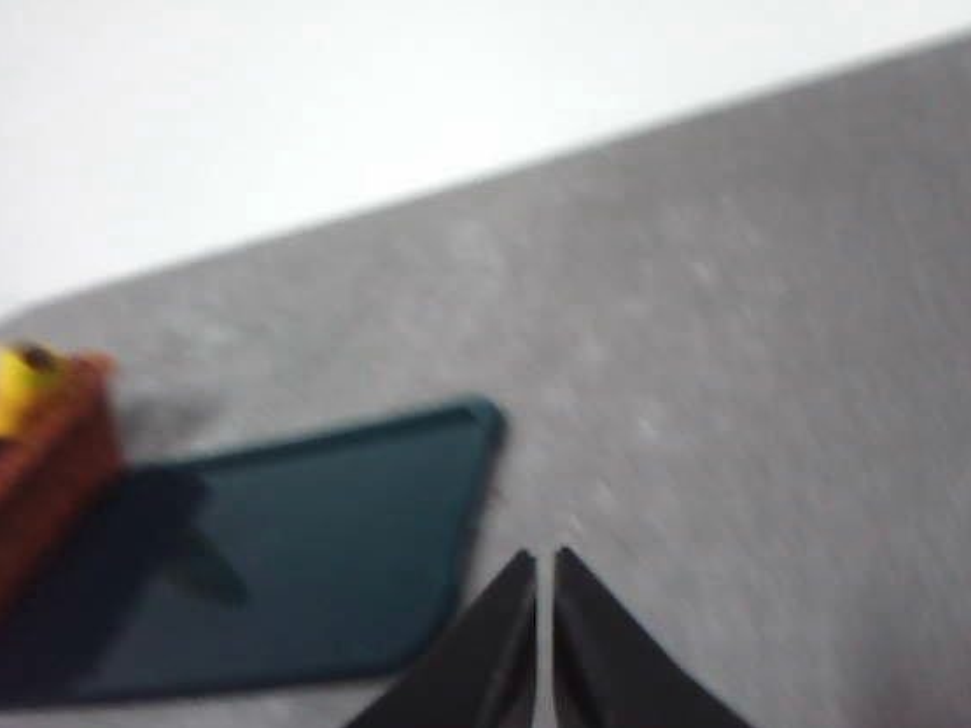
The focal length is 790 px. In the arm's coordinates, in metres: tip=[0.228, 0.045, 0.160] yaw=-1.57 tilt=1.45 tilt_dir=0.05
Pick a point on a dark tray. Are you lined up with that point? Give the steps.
Dark tray: at (265, 573)
Where the gripper would land if it went straight down: below the picture
Gap right in the picture ≈ -0.180 m
Gap up in the picture ≈ 0.184 m
Picture right, in the arm's axes = (cos(yaw), sin(yaw)) = (cos(-1.57), sin(-1.57)) = (0.001, -1.000)
Picture up, in the arm's axes = (-sin(yaw), cos(yaw)) = (1.000, 0.001)
Move = gap right × picture right + gap up × picture up = -0.180 × (0.001, -1.000) + 0.184 × (1.000, 0.001) = (0.184, 0.180) m
New position = tip + move = (0.228, 0.045) + (0.184, 0.180) = (0.412, 0.225) m
Length of the move = √(0.184² + 0.180²) = 0.257 m
Lined up (within 0.02 m)? 0.257 ≥ 0.02, so no
